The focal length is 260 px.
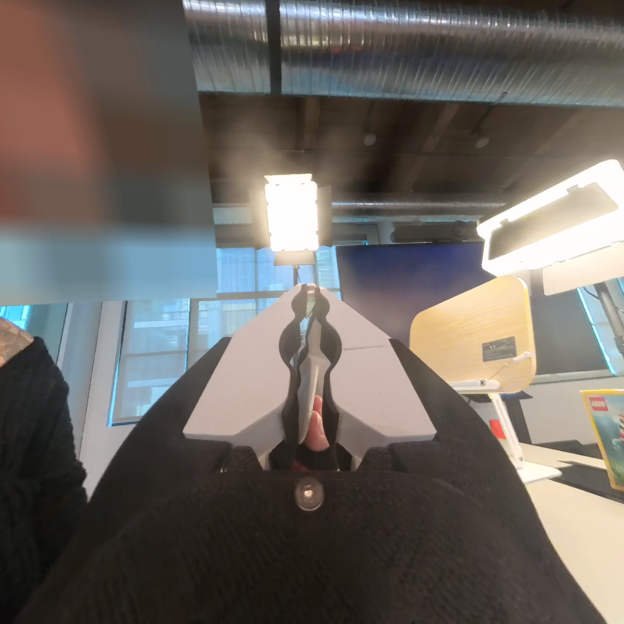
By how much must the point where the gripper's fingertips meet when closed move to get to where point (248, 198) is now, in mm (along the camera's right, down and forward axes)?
(-652, -1149, 2535)

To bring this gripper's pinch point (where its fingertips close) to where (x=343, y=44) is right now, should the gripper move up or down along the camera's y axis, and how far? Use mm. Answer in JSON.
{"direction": "up", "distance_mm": 1441}

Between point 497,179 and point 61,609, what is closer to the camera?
point 61,609

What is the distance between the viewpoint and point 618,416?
0.384 metres

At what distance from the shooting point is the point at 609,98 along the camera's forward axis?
73.31 inches

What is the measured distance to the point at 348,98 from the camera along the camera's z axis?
224.3 centimetres

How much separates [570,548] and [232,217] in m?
2.853

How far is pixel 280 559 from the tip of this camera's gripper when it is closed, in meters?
0.123

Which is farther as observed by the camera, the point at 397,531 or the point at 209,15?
the point at 209,15

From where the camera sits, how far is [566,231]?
1.406ft

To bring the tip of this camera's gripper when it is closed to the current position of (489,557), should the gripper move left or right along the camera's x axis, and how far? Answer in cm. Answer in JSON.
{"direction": "right", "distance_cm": 2.9}

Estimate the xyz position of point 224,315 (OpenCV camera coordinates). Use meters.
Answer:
(-1.046, 0.045, 3.139)

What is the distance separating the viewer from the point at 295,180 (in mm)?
1008

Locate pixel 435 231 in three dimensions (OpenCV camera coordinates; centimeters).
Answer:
(84.0, -54.9, 178.8)

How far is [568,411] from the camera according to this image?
3.010m

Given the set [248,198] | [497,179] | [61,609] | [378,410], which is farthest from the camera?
[497,179]

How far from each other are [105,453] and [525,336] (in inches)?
134.16

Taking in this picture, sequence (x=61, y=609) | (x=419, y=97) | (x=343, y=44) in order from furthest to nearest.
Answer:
(x=419, y=97), (x=343, y=44), (x=61, y=609)

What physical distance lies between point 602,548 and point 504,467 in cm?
39.5

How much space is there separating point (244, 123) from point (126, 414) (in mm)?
3060

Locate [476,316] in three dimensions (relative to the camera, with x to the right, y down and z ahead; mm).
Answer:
(365, 10, 581)

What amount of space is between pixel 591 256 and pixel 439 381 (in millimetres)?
800

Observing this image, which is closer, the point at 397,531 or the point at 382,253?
the point at 397,531

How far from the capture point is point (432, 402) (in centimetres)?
7.2

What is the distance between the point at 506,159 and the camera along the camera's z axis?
293.7 cm

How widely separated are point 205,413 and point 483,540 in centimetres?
6.3

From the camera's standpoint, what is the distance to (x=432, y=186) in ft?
10.745
